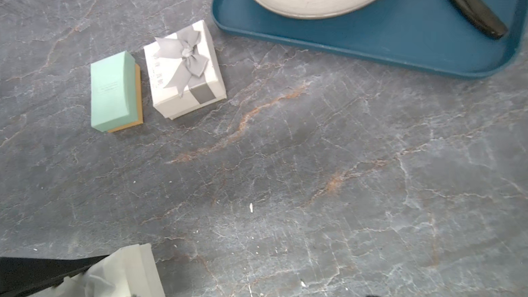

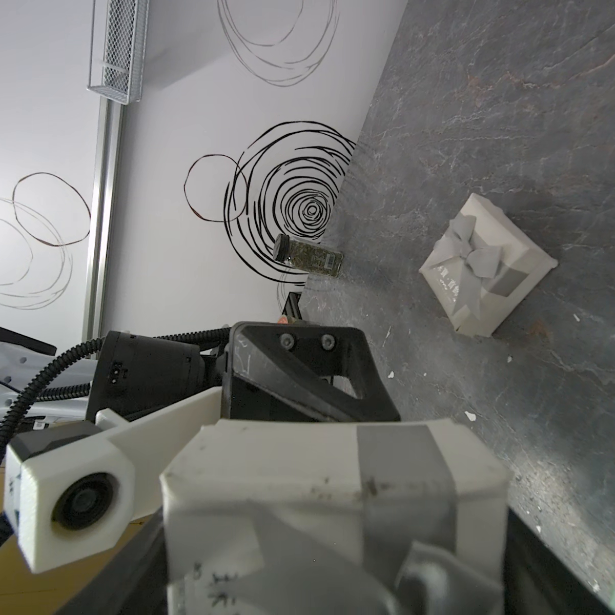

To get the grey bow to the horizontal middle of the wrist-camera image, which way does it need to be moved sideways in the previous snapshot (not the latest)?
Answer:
Right.
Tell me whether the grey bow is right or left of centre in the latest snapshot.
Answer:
Right.
